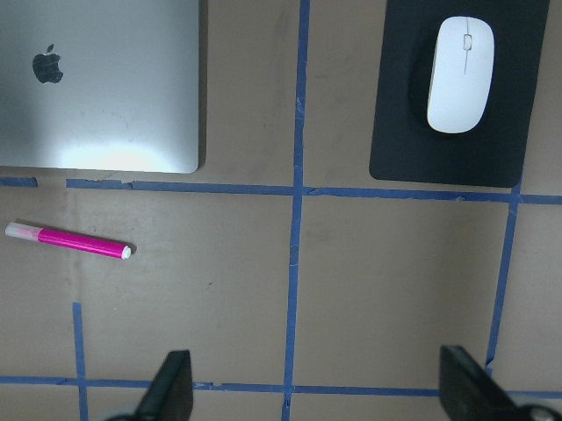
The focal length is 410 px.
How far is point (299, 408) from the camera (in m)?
0.494
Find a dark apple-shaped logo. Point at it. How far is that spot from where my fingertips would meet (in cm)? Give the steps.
Where the fingertips would meet: pixel (312, 357), depth: about 16.0 cm
Dark apple-shaped logo: pixel (46, 63), depth: about 41.0 cm
Forward = object depth - fingertip depth = 41.0 - 16.0 = 25.0 cm
Right of the fingertips: about -25.1 cm
Down from the fingertips: about -20.6 cm
Distance = sqrt(forward^2 + right^2 + down^2) = sqrt(25.0^2 + (-25.1)^2 + (-20.6)^2) = 41.0 cm
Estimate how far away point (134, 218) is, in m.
0.447
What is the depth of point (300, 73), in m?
0.419
